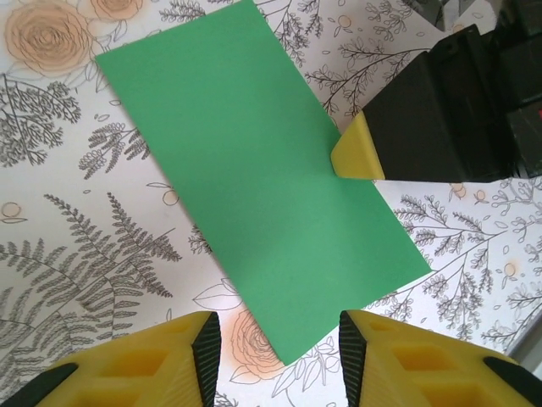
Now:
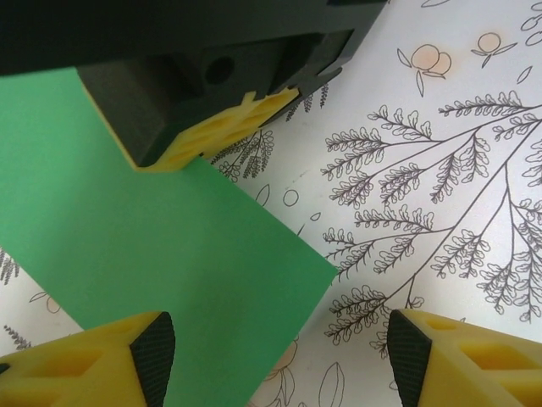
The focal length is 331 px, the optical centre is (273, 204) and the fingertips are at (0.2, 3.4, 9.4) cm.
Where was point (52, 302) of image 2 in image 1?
[171, 196]
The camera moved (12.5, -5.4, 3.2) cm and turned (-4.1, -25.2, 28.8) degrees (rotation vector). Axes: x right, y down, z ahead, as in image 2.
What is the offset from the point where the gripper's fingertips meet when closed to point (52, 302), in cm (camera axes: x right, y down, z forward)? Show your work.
Match in image 1: (171, 196)
Lens distortion: small
Corrected for the turn = (171, 196) rotated by (4.1, 25.2, -28.8) degrees = (317, 186)
Shift in x = 317 - 52 = 265 px
Pixels from centre = 317 - 273 = 44 px
Depth = (focal length · move right - pixels from centre · move ahead) / shift = (331 · 12.5 - 44 · 3.2) / 265 = (4137.5 - 140.8) / 265 = 3996.7 / 265 = 15.1 cm
Right of the camera = (x - centre x) · depth / focal length = (52 - 273) · 15.1 / 331 = -10.1 cm
Down from the camera = (y - centre y) · depth / focal length = (302 - 204) · 15.1 / 331 = 4.5 cm
From the fingertips = (right, down, depth) - fingertips = (-10.1, 4.5, 15.1) - (0.2, 3.4, 9.4) = (-10.3, 1.1, 5.7) cm
Would the fingertips close on that exact spot? no
